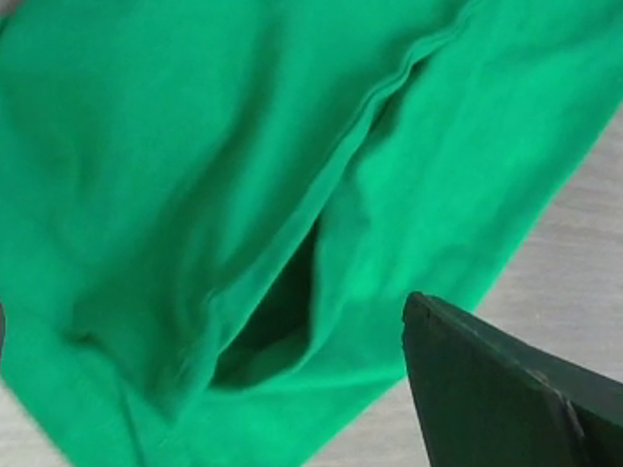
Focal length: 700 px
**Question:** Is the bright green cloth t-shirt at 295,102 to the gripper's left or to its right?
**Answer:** Right, that's it.

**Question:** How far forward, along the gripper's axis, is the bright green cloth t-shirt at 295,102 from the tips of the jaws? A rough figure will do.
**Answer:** 4 inches along the approach axis.

